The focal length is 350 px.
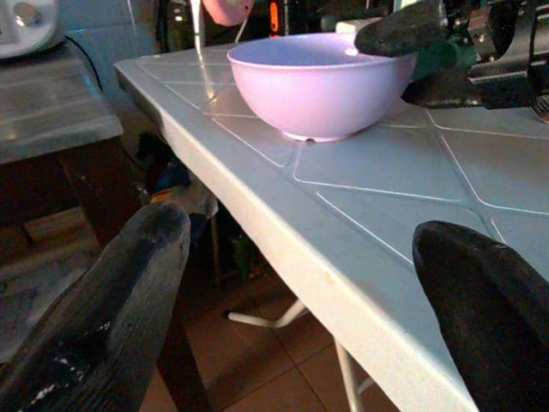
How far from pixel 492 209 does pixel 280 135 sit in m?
0.159

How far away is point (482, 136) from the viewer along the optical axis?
25.4 centimetres

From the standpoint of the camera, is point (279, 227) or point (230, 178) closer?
point (279, 227)

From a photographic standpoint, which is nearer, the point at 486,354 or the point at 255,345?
the point at 486,354

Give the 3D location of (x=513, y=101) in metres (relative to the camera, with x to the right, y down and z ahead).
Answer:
(0.137, -0.059, 0.200)

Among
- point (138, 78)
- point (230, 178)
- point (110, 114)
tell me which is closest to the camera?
point (230, 178)

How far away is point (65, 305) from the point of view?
60 millimetres

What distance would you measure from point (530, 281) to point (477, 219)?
12.3cm

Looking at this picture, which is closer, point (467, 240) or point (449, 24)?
point (467, 240)

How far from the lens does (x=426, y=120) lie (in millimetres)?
285

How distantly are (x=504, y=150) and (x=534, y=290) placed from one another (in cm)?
20.5

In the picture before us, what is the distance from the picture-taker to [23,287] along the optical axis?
2.386 feet

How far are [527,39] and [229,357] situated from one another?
871 mm

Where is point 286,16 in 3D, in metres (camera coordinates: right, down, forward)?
(0.017, -0.339, 0.625)

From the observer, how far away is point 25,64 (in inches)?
21.78

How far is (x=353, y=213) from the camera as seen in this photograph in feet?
0.621

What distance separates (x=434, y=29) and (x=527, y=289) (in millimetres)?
183

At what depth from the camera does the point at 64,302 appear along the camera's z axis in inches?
2.38

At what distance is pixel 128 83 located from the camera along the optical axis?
46.1 cm

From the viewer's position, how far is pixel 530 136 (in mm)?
250

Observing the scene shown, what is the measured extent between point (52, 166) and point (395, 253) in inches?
12.53

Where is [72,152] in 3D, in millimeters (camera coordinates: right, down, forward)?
(-195, -49, 328)

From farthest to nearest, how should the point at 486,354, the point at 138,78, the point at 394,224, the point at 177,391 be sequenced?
the point at 177,391 → the point at 138,78 → the point at 394,224 → the point at 486,354
